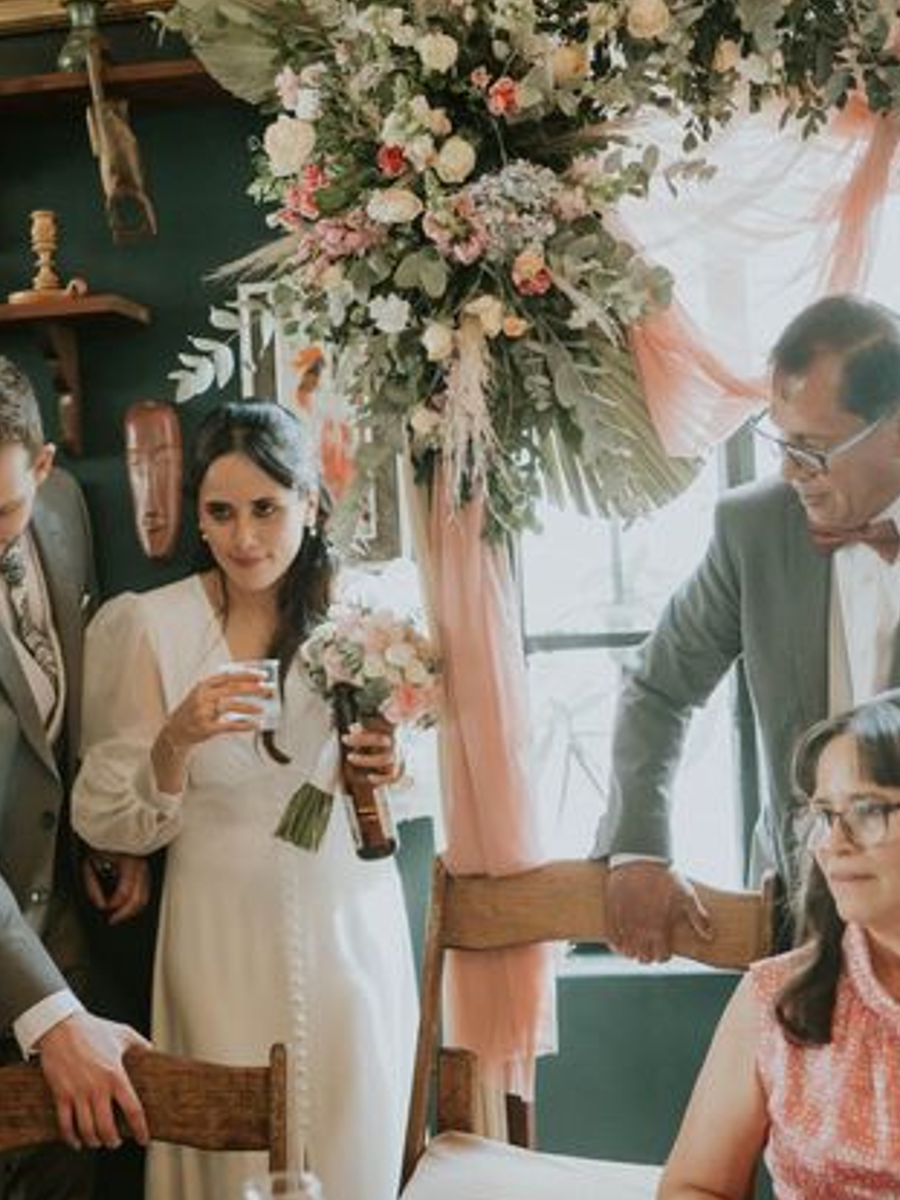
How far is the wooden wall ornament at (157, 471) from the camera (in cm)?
353.7
